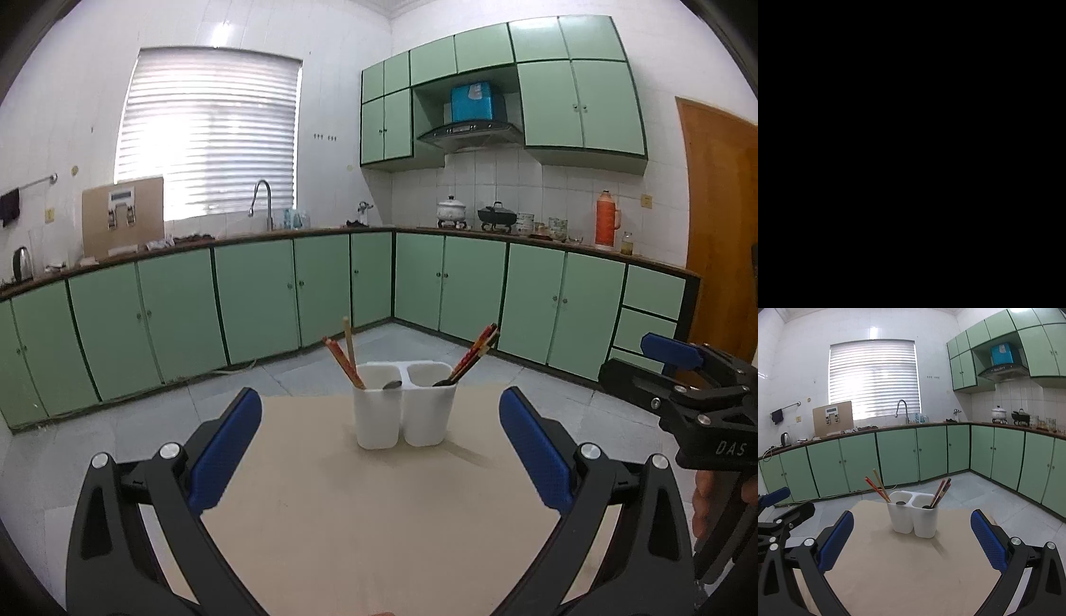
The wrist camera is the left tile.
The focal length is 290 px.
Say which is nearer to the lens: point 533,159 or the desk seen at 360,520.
The desk seen at 360,520
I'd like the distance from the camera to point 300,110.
1.92 m
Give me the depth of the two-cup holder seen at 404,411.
0.40 m
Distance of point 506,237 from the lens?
1.57 m
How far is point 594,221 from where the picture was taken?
1.54 m
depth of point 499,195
2.04 m
